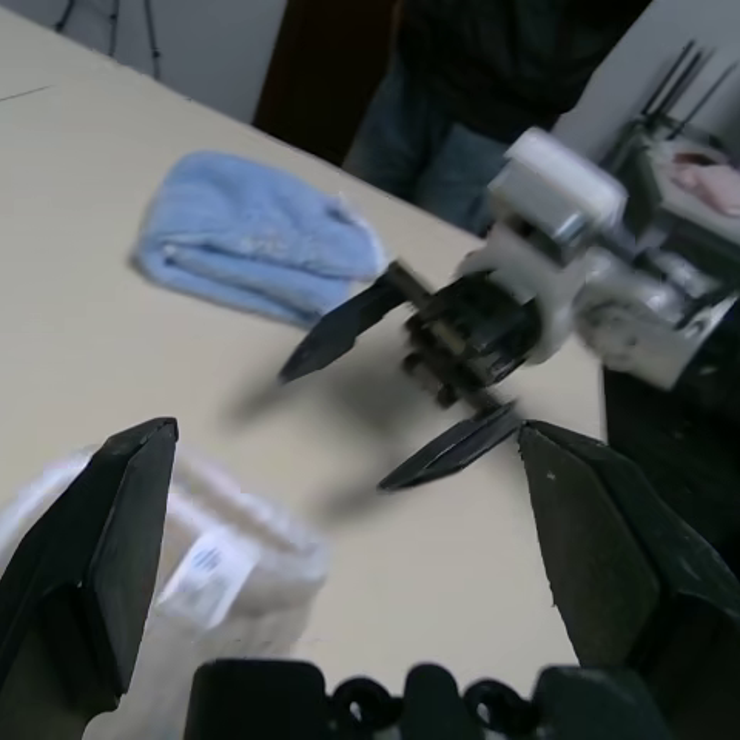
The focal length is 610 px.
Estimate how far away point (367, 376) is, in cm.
42.2
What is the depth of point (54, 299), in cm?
37.8
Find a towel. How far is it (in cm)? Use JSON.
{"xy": [239, 235], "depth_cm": 42.5}
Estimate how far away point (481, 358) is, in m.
0.296
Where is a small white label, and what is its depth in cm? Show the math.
Pixel: (202, 589)
Endpoints: (185, 618), (231, 538)
Span in the image = √((231 − 185)² + (618 − 538)²) = 92 px
True span ≈ 3.5 cm
Distance from the camera = focal length × true span / span in the image = 610 × 3.5 / 92 = 23.2 cm
